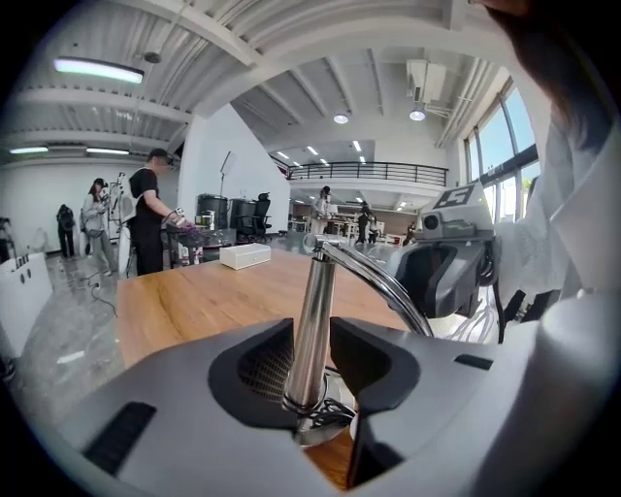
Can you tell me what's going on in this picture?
A gripper with dark jaws is around a shiny metal object by a wooden tabletop, in a bright, high-ceilinged workspace with several people in the background.
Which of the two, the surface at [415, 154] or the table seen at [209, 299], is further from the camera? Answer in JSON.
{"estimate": "surface at [415, 154]"}
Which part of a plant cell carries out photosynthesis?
The chloroplast
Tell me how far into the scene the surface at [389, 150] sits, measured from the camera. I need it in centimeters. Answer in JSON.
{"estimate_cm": 568}
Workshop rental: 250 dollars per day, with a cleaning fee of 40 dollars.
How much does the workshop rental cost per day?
250 dollars
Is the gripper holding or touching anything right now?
Yes, a shiny, silver metal object with a curved arm is between its jaws.
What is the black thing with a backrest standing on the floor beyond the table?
An office chair.
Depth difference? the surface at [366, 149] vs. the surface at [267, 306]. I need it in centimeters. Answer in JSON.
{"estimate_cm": 622}
